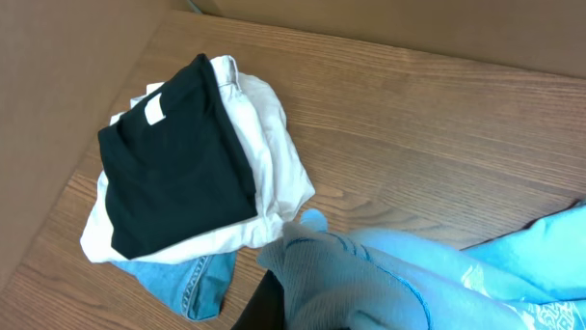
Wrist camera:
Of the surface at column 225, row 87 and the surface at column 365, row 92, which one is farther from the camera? the surface at column 365, row 92
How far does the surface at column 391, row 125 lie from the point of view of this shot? 461 mm
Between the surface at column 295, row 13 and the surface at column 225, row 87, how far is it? 225 mm
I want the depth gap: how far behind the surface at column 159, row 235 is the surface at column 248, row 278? 59 mm
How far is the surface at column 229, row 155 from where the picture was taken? 368 mm
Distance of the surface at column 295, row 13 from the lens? 537 mm
